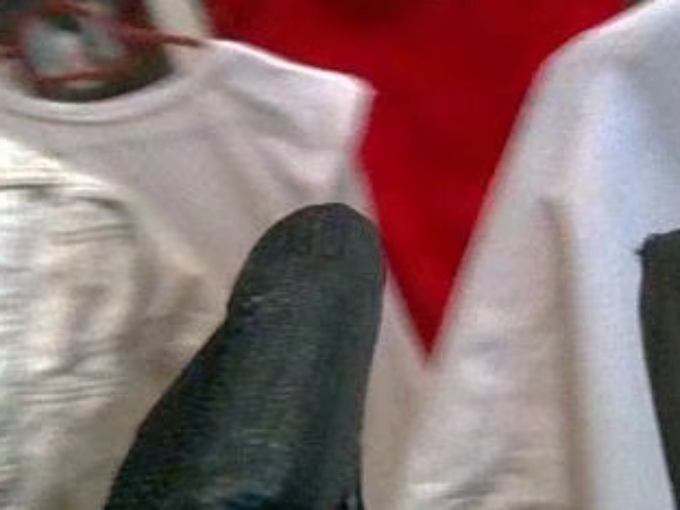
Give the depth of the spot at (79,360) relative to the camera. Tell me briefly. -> 0.558 m or so.
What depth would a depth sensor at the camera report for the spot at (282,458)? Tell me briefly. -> Looks like 0.064 m.
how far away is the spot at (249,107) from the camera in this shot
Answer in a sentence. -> The depth is 0.649 m.
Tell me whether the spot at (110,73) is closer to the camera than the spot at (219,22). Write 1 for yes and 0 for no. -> 1
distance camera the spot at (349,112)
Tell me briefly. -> 0.635 m.
